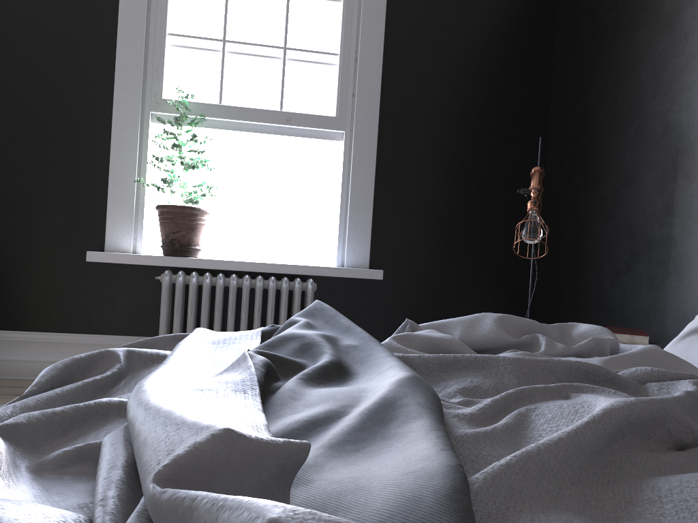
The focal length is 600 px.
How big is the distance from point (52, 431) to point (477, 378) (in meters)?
0.89

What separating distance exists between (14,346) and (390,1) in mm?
3663

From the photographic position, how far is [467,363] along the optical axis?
1436 mm

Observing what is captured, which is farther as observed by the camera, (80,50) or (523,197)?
(523,197)

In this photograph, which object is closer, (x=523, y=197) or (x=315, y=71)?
(x=315, y=71)

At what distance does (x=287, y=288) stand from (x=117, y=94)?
175 centimetres

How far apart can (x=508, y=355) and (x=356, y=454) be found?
91 centimetres

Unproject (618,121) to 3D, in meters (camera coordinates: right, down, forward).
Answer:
(1.71, -0.97, 3.84)

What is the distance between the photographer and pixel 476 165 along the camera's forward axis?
4.67 metres

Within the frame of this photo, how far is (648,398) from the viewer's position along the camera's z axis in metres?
1.04

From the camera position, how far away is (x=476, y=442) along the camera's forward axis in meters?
0.92

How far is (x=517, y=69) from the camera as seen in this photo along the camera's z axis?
15.4 ft

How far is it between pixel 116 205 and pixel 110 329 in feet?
2.87

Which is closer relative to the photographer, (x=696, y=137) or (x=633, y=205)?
(x=696, y=137)

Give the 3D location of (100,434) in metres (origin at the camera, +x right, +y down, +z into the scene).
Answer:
(-0.36, 0.23, 0.87)

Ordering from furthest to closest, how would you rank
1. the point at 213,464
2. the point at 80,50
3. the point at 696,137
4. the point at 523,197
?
the point at 523,197 → the point at 80,50 → the point at 696,137 → the point at 213,464

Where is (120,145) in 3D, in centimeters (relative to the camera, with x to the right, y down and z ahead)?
(-155, -87, 412)

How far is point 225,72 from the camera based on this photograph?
427cm

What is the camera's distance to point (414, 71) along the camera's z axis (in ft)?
15.0

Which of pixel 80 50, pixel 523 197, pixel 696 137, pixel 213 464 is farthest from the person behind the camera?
pixel 523 197

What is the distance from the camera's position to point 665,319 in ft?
10.8

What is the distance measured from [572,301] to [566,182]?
0.88 m

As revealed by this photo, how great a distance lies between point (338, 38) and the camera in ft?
14.4
